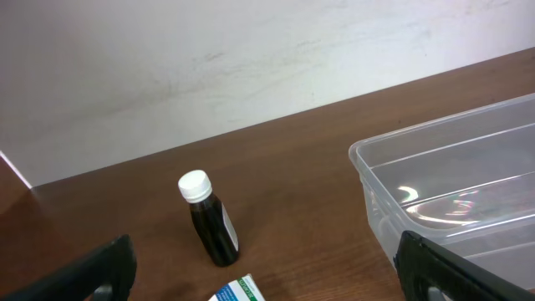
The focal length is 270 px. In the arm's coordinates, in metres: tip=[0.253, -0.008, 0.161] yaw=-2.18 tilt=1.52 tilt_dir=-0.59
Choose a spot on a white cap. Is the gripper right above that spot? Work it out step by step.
White cap: at (195, 186)
Going straight down, the gripper lands: below the image
Offset right in the image ≈ -0.089 m
Offset up in the image ≈ 0.147 m
Image right, in the arm's axes = (cos(yaw), sin(yaw)) = (cos(-2.18), sin(-2.18)) = (-0.572, -0.820)
Image up, in the arm's axes = (-sin(yaw), cos(yaw)) = (0.820, -0.572)
Move = offset right · image right + offset up · image up = -0.089 · (-0.572, -0.820) + 0.147 · (0.820, -0.572) = (0.171, -0.011) m
Target = tip + move = (0.253, -0.008) + (0.171, -0.011) = (0.424, -0.019) m
Distance to move = √(0.171² + (-0.011)²) = 0.171 m
Lined up (within 0.02 m)? 0.171 ≥ 0.02, so no
